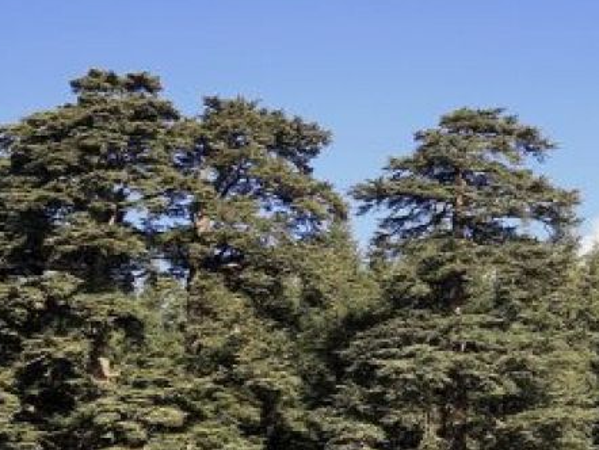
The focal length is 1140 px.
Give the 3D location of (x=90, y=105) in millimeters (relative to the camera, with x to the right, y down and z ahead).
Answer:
(-7323, -4207, 41266)

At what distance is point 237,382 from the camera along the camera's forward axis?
4140 cm

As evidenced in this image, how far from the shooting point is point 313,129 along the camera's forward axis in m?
46.5

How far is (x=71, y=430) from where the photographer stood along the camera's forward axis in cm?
3950

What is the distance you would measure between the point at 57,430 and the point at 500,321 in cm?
1608

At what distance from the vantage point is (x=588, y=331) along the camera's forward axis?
58.6 meters

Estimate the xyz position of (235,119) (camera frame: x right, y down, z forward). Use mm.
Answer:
(-2444, -4034, 44504)

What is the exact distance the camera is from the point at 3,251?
4135cm

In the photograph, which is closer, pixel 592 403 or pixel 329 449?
pixel 329 449

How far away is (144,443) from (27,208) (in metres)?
9.05

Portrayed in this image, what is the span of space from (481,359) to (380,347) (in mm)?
3860

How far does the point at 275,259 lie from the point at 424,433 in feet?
28.2

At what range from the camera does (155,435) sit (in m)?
38.0

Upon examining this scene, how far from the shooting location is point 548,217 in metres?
42.7

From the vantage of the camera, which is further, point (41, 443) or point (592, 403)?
point (592, 403)

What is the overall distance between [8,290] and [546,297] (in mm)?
19076

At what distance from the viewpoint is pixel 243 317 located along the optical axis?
1640 inches

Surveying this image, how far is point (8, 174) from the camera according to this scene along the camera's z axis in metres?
43.0

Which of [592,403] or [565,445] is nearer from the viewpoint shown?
[565,445]

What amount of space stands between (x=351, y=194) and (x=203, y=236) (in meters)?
5.71

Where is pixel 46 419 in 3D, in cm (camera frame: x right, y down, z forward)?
(-864, 670, 3994)
